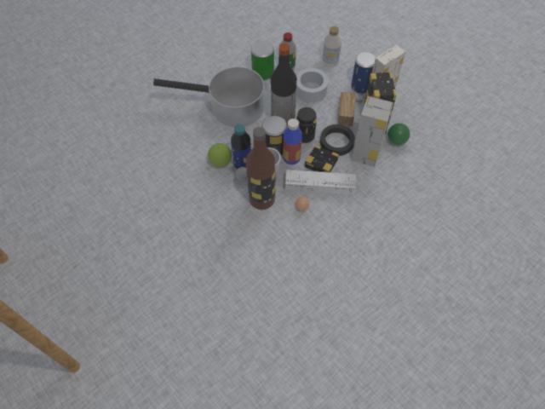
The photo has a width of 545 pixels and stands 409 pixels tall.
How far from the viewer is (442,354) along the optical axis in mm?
1265

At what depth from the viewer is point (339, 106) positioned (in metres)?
1.66

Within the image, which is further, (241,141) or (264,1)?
(264,1)

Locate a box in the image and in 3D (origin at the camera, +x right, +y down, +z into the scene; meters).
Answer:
(320, 181), at (0.137, -0.064, 1.486)

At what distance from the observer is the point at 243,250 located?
141.4 cm

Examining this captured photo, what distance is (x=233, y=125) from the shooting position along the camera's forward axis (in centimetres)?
162.9

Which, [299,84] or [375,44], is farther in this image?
[375,44]

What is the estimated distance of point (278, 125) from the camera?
1497 millimetres

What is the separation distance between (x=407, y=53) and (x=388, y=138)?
0.41 metres

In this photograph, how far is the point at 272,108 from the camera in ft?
5.16

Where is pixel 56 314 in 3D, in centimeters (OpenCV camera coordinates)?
(-54.8, 28.0, 132.3)

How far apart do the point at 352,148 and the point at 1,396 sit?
44.63 inches

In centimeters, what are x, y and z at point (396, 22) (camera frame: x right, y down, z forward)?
(44.8, -65.7, 188.4)

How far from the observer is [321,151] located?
60.99 inches

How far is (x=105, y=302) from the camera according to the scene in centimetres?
134.0

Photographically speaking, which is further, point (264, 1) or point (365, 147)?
point (264, 1)

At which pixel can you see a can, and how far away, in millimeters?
[274,132], 1484 millimeters

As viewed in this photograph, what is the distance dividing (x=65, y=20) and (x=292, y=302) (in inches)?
53.02

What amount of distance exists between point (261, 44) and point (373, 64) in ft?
1.18
